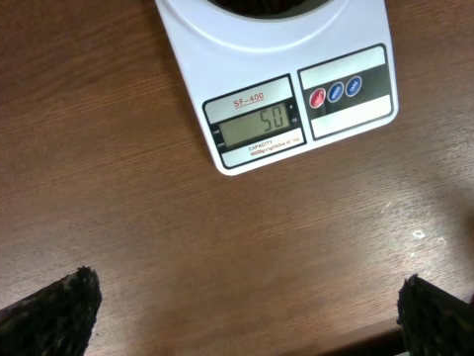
how much further forward from the jaw tips to the white scale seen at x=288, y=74

172 mm along the approach axis.

Give the fingertip-relative position of the display, gripper frame.

I'd say 8 mm to the right, 3 mm up and 167 mm forward.

How far do I need to slide sideways to line up with the white scale?

Just about 25 mm to the right.

What up/down adjustment of the end effector, in its own frame, centers it on the white scale?

Around 37 mm up, I think.

